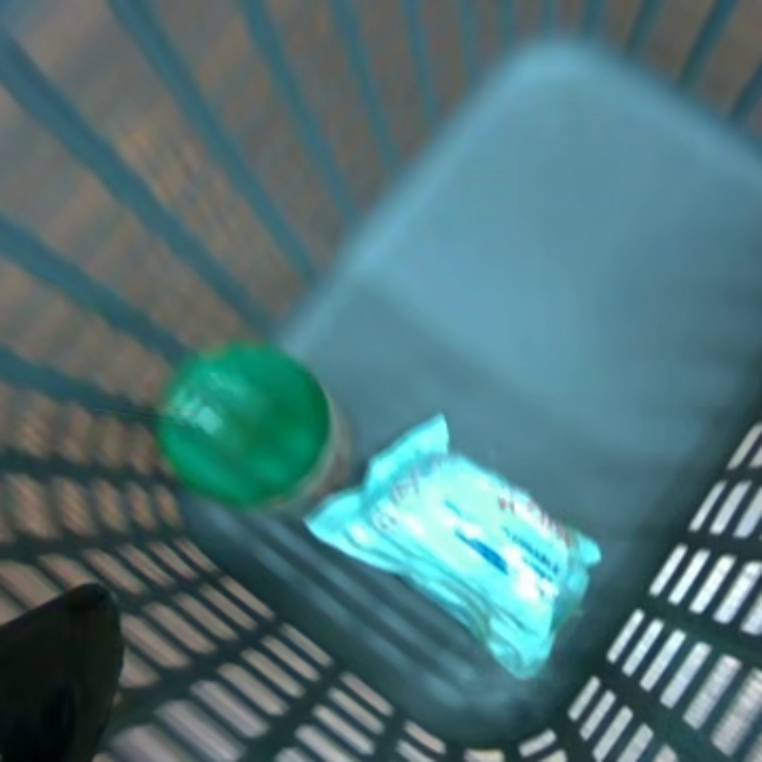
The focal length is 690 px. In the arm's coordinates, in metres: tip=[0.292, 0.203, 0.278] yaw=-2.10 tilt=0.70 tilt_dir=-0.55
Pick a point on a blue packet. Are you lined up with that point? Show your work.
Blue packet: at (434, 521)
Spot straight below the gripper: (458, 577)
Error right in the image ≈ -0.012 m
Error up in the image ≈ 0.024 m
Image right, in the arm's axes = (cos(yaw), sin(yaw)) = (cos(-2.10), sin(-2.10)) = (-0.505, -0.863)
Image up, in the arm's axes = (-sin(yaw), cos(yaw)) = (0.863, -0.505)
Move = error right * image right + error up * image up = -0.012 * (-0.505, -0.863) + 0.024 * (0.863, -0.505) = (0.027, -0.002) m
Target = tip + move = (0.292, 0.203) + (0.027, -0.002) = (0.319, 0.201) m
Length of the move = sqrt(0.027^2 + (-0.002)^2) = 0.027 m
Lined up (within 0.02 m)? 0.027 >= 0.02, so no
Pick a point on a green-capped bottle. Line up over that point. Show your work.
Green-capped bottle: at (250, 426)
Spot straight below the gripper: (458, 577)
Error right in the image ≈ -0.084 m
Error up in the image ≈ 0.059 m
Image right, in the arm's axes = (cos(yaw), sin(yaw)) = (cos(-2.10), sin(-2.10)) = (-0.505, -0.863)
Image up, in the arm's axes = (-sin(yaw), cos(yaw)) = (0.863, -0.505)
Move = error right * image right + error up * image up = -0.084 * (-0.505, -0.863) + 0.059 * (0.863, -0.505) = (0.093, 0.043) m
Target = tip + move = (0.292, 0.203) + (0.093, 0.043) = (0.385, 0.246) m
Length of the move = sqrt(0.093^2 + 0.043^2) = 0.102 m
Lined up already (within 0.02 m)? 0.102 >= 0.02, so no
